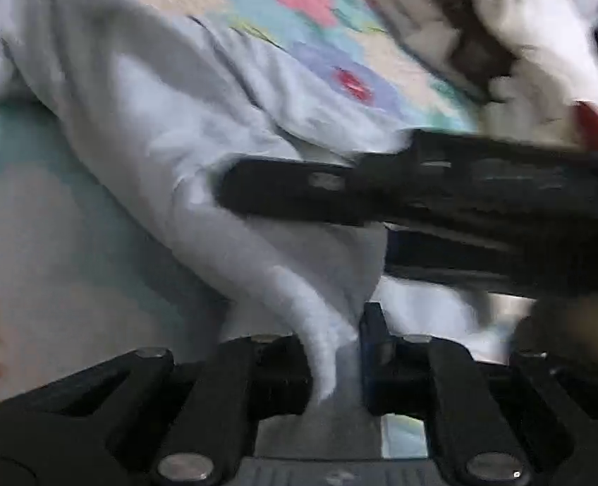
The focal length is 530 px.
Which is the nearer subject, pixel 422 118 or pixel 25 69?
pixel 25 69

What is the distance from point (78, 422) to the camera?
2.71 inches

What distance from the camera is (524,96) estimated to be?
68.3 cm

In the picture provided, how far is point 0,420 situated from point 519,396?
3.36 inches

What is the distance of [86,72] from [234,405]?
8.18 inches

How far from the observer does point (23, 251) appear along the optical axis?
220 mm

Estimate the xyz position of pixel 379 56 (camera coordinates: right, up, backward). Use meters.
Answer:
(0.103, 0.241, -0.649)

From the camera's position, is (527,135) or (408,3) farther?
(408,3)

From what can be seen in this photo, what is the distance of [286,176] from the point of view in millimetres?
163

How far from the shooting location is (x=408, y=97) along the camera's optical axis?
61.3 centimetres

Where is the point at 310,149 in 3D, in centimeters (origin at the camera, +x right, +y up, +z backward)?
(0.8, 6.7, -37.5)

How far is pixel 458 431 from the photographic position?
69mm

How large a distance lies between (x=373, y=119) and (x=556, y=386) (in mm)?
398

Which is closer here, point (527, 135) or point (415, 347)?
point (415, 347)

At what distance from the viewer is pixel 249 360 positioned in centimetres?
9.4

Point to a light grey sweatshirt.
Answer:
[133,87]

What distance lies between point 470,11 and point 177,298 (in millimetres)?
652

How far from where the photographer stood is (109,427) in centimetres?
6.9
